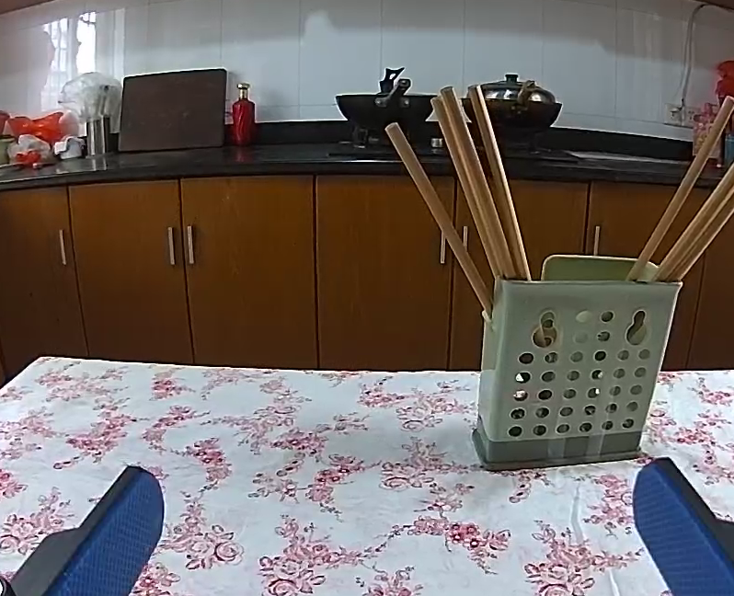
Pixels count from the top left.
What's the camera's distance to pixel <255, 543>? Maybe 0.304 meters.
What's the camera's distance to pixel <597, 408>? Maybe 0.367 meters.
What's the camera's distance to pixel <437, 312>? Maybe 1.548 meters.
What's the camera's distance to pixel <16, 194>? Maybe 1.468 meters.
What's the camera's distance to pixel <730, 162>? Maybe 1.744 meters.
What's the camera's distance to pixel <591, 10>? Maybe 1.780 meters.
